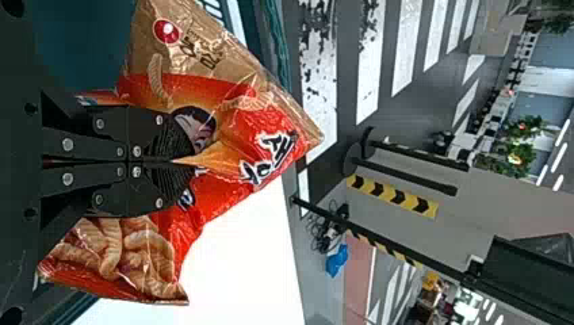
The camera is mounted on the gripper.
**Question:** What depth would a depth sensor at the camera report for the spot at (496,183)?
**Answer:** Its depth is about 2.51 meters.

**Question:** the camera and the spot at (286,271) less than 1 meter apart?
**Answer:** Yep

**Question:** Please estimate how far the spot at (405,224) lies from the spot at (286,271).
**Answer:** ~2.05 meters

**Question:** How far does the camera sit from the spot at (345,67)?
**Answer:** That's 2.15 meters.

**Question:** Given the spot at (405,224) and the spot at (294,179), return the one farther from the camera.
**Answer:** the spot at (405,224)

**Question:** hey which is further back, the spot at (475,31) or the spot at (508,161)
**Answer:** Farther: the spot at (508,161)

